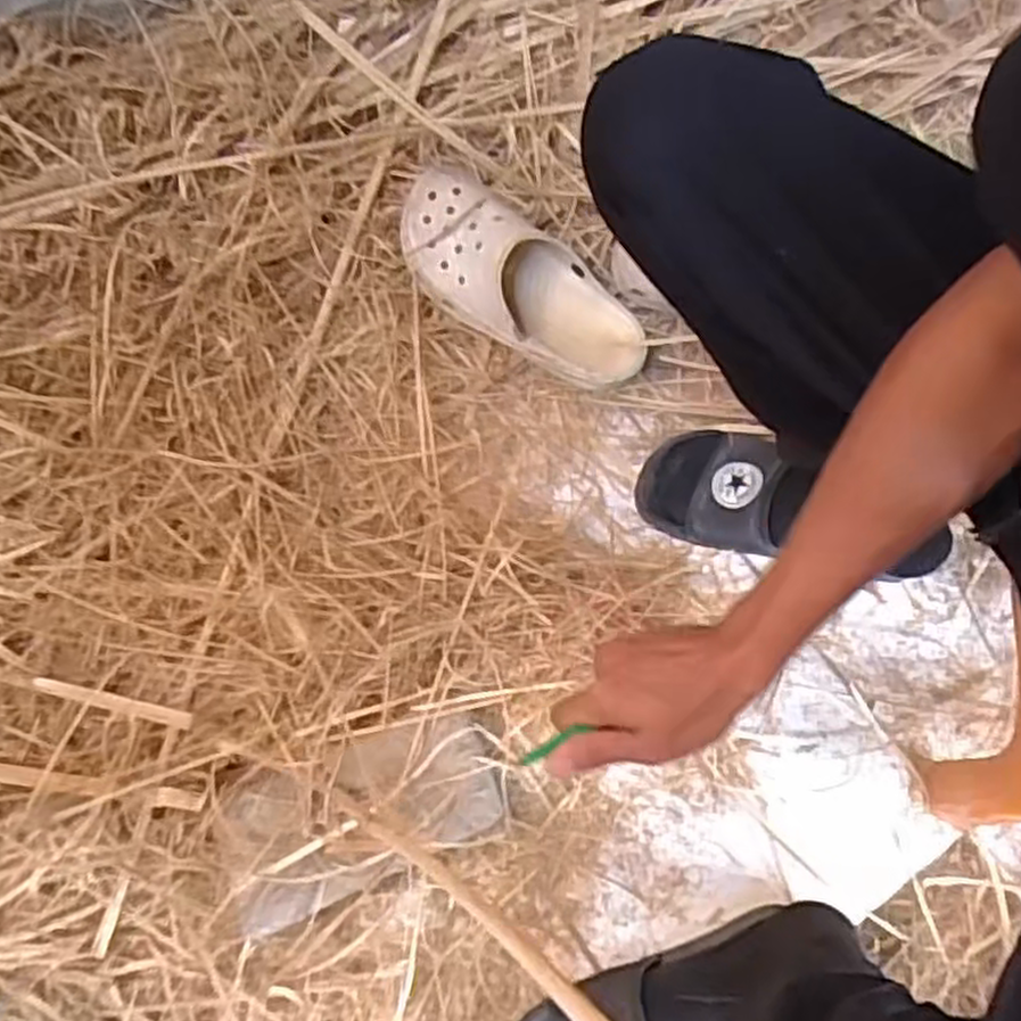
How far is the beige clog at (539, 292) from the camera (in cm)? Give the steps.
Edges: (404, 199), (638, 374)
True size ≈ 26.2 cm
Size in pixels = √((638 - 404)² + (374 - 199)²) = 292 px
Focal length ≈ 860 px
Distance = focal length · true size / size in pixels = 860 · 26.2 / 292 = 77.2 cm
